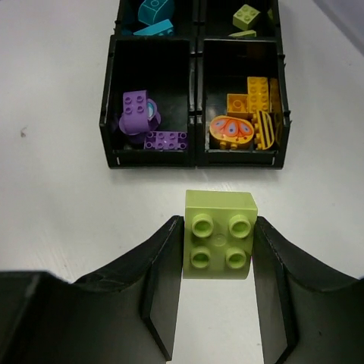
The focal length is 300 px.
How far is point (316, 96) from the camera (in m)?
0.487
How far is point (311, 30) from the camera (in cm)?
53.4
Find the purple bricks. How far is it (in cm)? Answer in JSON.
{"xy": [138, 114], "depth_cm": 40.3}
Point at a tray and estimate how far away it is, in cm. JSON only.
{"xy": [197, 161], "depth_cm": 40.2}
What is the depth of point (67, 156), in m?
0.440
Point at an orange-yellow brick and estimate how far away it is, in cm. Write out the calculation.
Pixel: (254, 99)
Edge pixels: (247, 94), (269, 94)
Size in the image = 269 - 247 = 22 px
Real size ≈ 3.2 cm
Depth = focal length * real size / size in the image = 300 * 3.2 / 22 = 43.6 cm
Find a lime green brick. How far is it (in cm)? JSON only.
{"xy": [220, 235], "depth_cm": 13.4}
